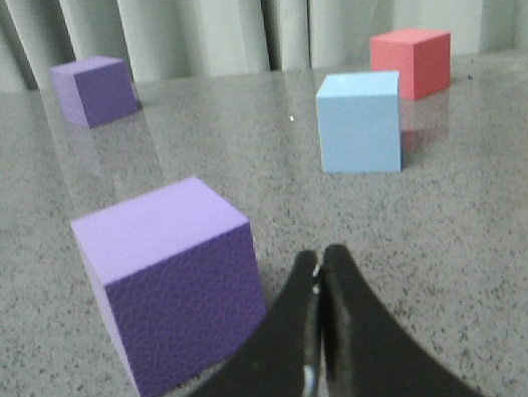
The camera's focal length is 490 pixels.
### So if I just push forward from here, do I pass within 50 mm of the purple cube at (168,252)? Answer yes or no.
no

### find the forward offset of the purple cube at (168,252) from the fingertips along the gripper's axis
2.8 in ahead.

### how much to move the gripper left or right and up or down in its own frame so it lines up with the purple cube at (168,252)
Shift 2.5 in left and 1.4 in down.

